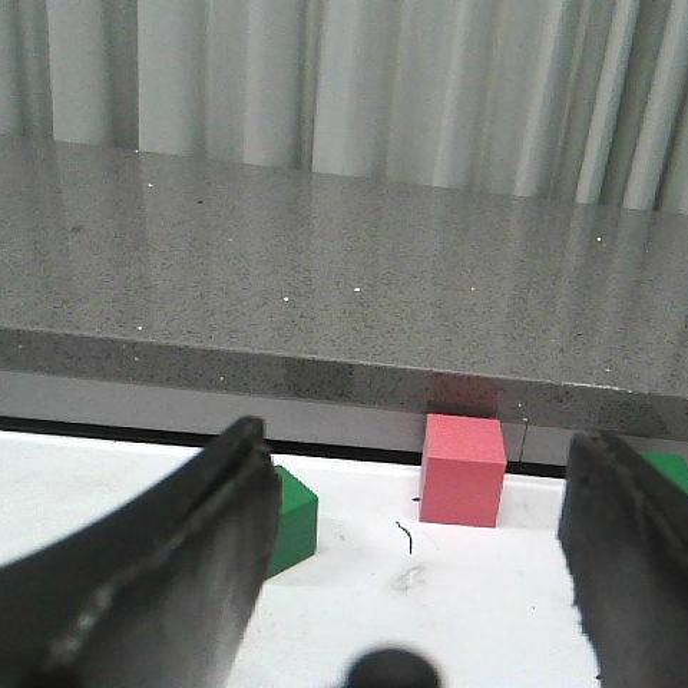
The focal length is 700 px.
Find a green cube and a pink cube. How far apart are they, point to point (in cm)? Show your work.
Green cube: at (295, 543), depth ≈ 47.9 cm
Pink cube: at (465, 462), depth ≈ 51.8 cm
Difference across the image ≈ 12.5 cm
Depth difference = 51.8 - 47.9 = 3.9 cm
Straight-line distance = sqrt(difference across the image^2 + depth difference^2) = sqrt(12.5^2 + 3.9^2) = 13.1 cm
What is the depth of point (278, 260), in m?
0.754
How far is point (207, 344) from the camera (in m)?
0.567
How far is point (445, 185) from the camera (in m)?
1.159
